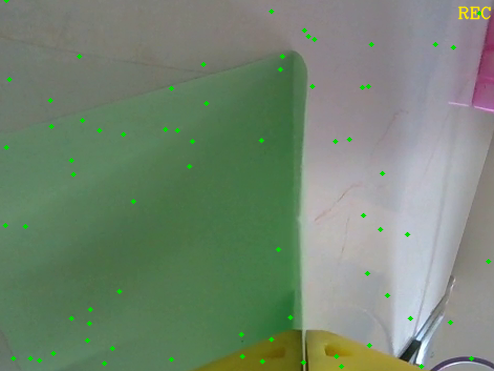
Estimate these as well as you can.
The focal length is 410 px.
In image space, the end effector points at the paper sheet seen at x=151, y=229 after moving up.
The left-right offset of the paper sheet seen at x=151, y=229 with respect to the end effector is 38mm to the left.
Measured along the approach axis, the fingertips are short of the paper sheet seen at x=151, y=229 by 19mm.
